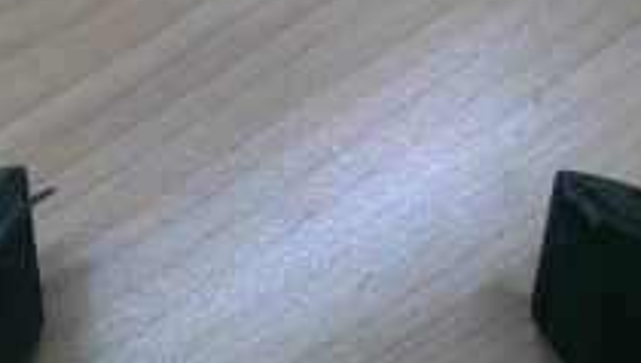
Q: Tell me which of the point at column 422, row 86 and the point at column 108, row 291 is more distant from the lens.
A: the point at column 422, row 86
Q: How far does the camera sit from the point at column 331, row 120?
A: 122 millimetres
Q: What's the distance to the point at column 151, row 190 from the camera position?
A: 111 millimetres
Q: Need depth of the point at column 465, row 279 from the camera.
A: 111 millimetres
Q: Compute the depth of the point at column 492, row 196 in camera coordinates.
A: 119 millimetres
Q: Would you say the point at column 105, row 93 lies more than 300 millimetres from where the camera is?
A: no
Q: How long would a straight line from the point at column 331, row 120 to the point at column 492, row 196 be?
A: 31 millimetres
